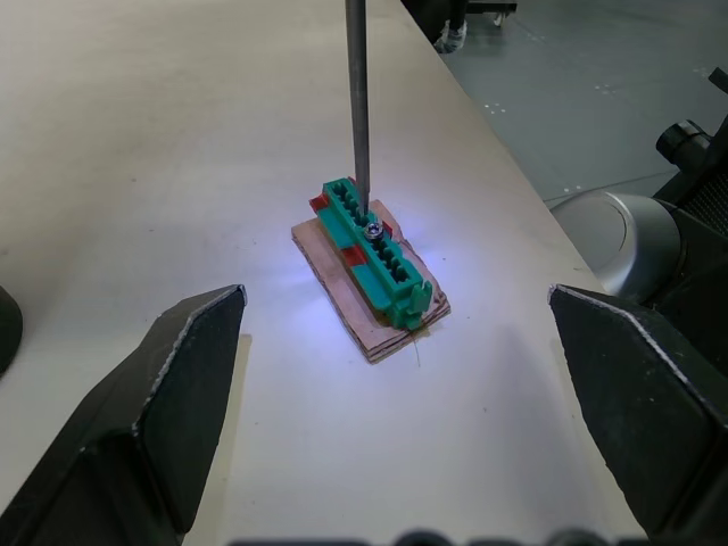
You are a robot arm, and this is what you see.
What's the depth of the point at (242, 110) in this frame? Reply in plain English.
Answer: About 20.1 centimetres from the camera.
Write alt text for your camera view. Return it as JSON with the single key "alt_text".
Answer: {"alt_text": "A thin metal rod touches a screw in a green plastic connector mounted on a piece of cardboard on a pale table, with dark gripper fingers on either side."}
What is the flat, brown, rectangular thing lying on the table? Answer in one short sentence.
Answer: It looks like a piece of cardboard.
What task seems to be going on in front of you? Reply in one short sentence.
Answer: A screw is being driven into or out of a green connector with a long, thin driver.
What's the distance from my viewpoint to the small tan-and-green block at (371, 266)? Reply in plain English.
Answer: That's 12.1 centimetres.
